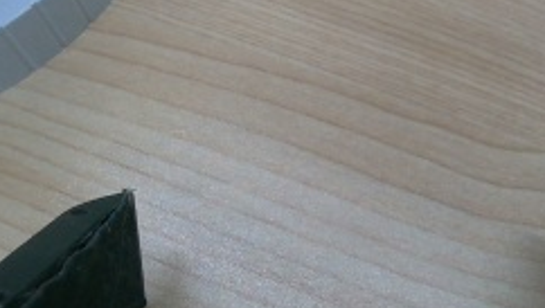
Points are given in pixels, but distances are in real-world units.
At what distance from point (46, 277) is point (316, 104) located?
7.5 cm

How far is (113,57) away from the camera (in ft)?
0.436

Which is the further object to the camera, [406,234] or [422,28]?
[422,28]

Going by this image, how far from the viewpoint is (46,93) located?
0.129 m

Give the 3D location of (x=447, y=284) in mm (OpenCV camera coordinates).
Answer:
(36, 27, 97)

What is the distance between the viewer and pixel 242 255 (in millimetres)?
105

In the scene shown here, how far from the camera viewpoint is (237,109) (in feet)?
0.401

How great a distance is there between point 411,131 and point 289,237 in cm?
3.9

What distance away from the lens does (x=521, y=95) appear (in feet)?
0.384

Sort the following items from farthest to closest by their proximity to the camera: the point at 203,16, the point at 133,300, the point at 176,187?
the point at 203,16
the point at 176,187
the point at 133,300

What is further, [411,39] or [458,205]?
[411,39]

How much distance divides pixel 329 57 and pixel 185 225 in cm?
5.6

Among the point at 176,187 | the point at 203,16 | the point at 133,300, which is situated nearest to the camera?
the point at 133,300

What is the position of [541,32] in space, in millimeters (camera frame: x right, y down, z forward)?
(72, -32, 126)

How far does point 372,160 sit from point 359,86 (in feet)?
0.069

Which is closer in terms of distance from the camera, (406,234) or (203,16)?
(406,234)

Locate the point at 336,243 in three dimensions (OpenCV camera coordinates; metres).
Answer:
(0.014, 0.019, 0.104)

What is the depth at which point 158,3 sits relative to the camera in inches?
5.56

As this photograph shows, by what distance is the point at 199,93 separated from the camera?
0.125 m

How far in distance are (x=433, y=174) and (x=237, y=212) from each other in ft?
0.149

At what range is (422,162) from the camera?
0.364ft

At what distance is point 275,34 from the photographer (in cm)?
13.2

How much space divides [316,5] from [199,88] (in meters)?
0.040
